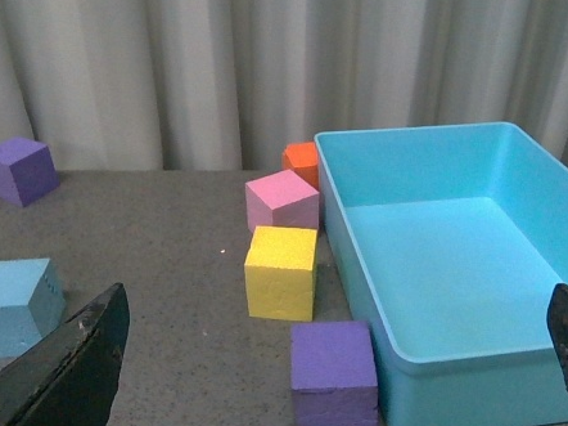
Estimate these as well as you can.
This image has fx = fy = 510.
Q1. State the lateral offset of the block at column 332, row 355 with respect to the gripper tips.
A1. Something like 2.4 cm right.

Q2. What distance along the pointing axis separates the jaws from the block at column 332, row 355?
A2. Roughly 17.6 cm ahead of the tips.

